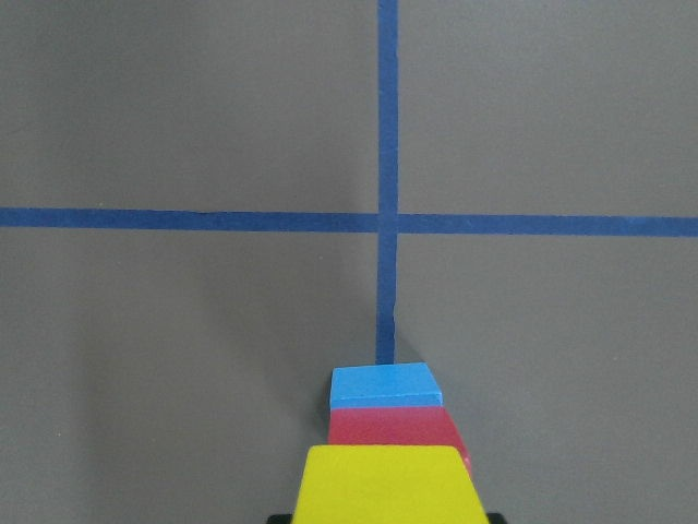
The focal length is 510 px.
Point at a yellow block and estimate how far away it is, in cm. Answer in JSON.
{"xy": [354, 485], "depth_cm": 14.5}
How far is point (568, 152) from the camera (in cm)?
25.2
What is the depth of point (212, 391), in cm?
26.7
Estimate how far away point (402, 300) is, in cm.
26.1
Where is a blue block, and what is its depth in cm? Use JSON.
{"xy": [390, 384], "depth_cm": 23.2}
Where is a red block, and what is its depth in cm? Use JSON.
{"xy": [408, 426], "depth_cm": 19.7}
